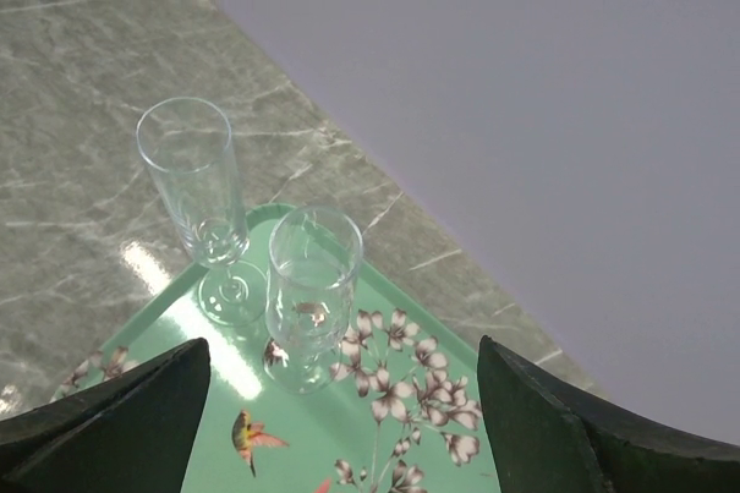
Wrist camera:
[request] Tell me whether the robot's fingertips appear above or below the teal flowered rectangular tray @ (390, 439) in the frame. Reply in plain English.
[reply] In the frame, the robot's fingertips are above the teal flowered rectangular tray @ (390, 439).
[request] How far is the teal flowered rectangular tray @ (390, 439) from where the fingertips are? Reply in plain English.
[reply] The distance from the fingertips to the teal flowered rectangular tray @ (390, 439) is 32.3 centimetres.
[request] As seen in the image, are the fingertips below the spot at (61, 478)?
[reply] No.
